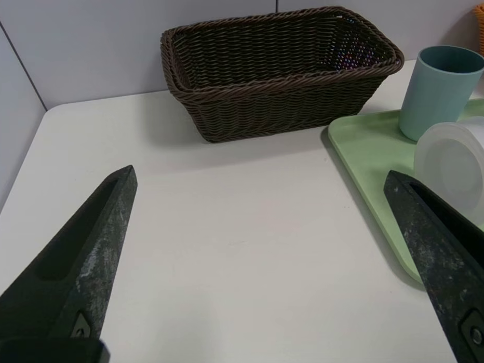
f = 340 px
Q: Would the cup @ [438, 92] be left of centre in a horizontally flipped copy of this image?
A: yes
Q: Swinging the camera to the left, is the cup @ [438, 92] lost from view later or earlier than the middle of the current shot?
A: earlier
